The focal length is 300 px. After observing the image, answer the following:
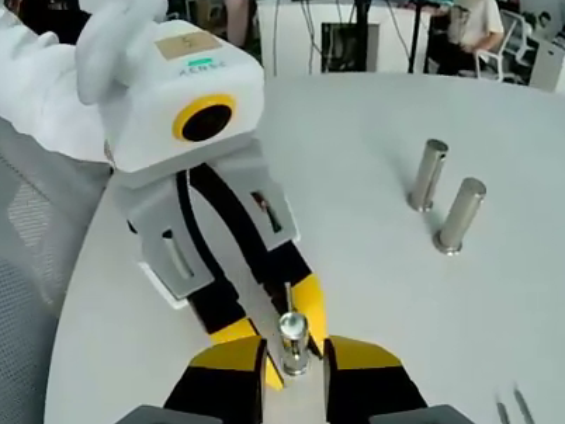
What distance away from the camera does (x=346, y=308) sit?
19.0 cm

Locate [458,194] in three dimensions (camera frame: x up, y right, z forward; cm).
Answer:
(1.2, 12.5, 18.5)

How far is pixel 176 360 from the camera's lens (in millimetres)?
166

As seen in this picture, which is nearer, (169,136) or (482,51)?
(169,136)

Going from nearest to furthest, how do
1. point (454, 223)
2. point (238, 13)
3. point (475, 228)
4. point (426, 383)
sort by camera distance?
point (426, 383)
point (454, 223)
point (475, 228)
point (238, 13)

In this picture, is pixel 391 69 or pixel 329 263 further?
pixel 391 69

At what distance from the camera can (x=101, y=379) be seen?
15.2 centimetres

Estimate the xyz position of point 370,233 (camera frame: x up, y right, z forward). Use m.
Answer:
(-0.018, 0.071, 0.235)

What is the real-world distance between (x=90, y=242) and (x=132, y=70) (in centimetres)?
21.2

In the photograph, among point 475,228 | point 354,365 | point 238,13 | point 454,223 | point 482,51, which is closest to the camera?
point 354,365

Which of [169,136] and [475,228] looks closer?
[169,136]

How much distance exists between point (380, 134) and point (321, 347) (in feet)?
0.895

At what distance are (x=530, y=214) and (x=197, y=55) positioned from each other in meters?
0.330

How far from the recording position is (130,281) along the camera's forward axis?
8.30 inches

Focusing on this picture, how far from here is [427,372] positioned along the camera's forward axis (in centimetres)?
15.0

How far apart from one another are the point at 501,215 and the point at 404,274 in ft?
0.447

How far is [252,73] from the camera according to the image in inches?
4.13

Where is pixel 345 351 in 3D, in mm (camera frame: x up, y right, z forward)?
(-49, 22, 96)

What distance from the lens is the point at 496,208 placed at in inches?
9.62

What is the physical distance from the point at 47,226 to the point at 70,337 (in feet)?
0.403

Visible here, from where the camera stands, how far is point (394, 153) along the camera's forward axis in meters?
0.313

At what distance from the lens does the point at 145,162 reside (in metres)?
0.116

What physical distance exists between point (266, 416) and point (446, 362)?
11.6cm
